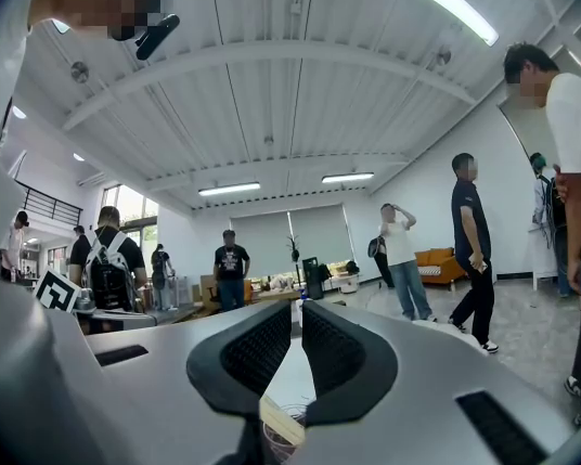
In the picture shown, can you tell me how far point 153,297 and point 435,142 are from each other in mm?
6692

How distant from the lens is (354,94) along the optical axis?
150.7 cm

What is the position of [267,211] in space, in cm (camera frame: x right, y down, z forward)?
(-65.5, -57.1, 451.5)

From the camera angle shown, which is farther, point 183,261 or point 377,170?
point 183,261

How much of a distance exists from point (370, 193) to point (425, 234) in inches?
84.96

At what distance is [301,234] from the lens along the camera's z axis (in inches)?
180.67

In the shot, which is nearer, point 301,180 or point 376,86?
point 376,86

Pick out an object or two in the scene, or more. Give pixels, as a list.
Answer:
- cup (275, 442)

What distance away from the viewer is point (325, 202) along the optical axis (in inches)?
182.22

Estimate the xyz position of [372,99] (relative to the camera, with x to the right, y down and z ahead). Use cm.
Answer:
(104.3, -169.8, 155.9)

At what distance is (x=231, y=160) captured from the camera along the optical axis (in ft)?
8.39

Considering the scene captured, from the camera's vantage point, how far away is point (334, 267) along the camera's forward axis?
4.49 m

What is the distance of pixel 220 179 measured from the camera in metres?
3.07

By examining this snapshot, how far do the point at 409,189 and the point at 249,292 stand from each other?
438.2cm

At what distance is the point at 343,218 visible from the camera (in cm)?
468.3

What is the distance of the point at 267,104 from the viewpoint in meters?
1.57

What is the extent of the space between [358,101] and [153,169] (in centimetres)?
339.9

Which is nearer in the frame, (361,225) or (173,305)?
(173,305)
